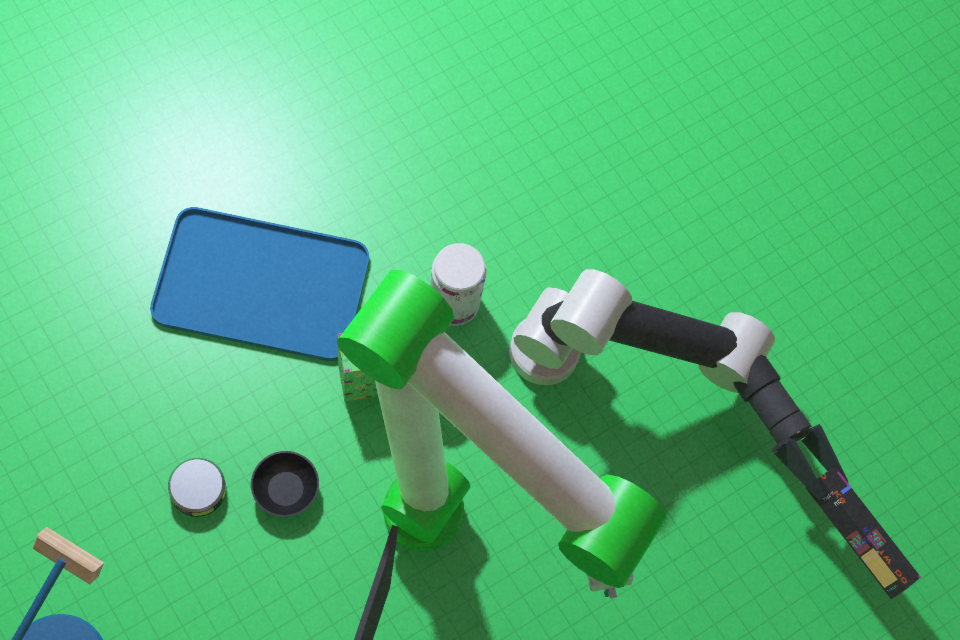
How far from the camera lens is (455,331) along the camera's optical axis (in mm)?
2451

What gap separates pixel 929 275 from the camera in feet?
8.39

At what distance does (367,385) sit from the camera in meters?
2.34

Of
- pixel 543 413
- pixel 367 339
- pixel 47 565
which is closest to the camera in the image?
pixel 367 339

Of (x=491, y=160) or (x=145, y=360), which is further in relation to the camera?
(x=491, y=160)

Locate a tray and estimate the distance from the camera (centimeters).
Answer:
(259, 283), 245.0 centimeters

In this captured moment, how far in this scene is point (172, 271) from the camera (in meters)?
2.44

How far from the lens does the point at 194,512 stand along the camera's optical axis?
227.8 centimetres

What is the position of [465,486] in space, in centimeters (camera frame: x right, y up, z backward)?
(-2.1, -24.5, -224.3)

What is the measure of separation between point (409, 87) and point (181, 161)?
16.01 inches

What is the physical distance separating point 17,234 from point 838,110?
1.41 meters

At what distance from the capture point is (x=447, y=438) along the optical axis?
93.88 inches

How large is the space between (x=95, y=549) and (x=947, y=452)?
134.3 centimetres

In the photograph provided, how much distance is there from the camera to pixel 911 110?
267.3cm

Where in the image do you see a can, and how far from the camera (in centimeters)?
(197,487), 228.8 centimeters

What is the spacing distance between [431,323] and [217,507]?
74.8 centimetres

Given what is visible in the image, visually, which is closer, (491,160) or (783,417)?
(783,417)

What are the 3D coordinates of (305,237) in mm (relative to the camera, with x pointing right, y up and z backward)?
(-285, 135, -2486)

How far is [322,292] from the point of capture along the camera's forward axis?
2453 millimetres
